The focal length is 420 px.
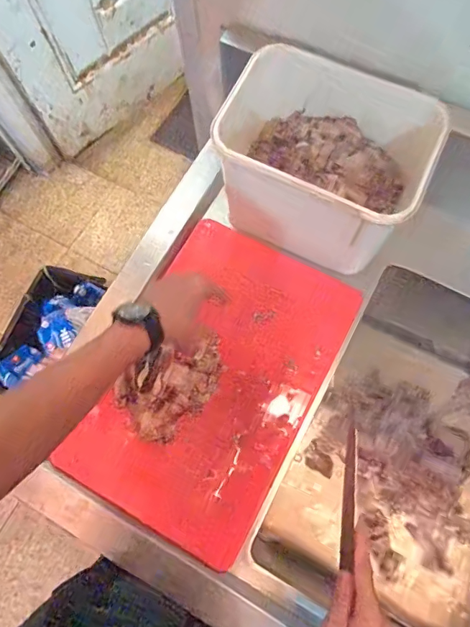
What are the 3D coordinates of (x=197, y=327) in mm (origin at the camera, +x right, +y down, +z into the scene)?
(-55, 21, 626)

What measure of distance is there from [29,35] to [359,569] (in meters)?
1.626

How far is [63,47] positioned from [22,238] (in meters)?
0.684

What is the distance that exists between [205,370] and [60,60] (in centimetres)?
135.9

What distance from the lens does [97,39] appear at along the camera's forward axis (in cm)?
146.0

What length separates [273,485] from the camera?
598 millimetres

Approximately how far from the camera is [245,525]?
582 millimetres

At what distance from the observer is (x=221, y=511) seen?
58.5cm

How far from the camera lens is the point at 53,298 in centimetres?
101.5

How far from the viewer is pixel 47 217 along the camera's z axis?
1.637m

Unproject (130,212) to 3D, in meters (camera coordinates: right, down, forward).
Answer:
(-0.401, -0.388, 1.630)

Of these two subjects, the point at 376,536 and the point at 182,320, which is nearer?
the point at 182,320

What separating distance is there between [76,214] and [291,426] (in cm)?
133.4

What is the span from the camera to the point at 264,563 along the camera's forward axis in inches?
31.33

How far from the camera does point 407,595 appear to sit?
0.751 meters

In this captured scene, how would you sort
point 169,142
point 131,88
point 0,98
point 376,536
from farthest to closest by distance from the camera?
point 169,142
point 131,88
point 0,98
point 376,536

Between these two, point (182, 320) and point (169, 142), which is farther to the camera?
point (169, 142)

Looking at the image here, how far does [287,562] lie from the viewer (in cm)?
78.6

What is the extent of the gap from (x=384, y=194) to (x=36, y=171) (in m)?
1.424

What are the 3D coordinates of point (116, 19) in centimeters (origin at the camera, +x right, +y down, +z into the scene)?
(-40.5, -100.3, 144.7)

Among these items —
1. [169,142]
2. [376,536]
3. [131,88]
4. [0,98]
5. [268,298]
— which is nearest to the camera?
[268,298]

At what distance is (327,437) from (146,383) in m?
0.429

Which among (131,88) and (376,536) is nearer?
(376,536)
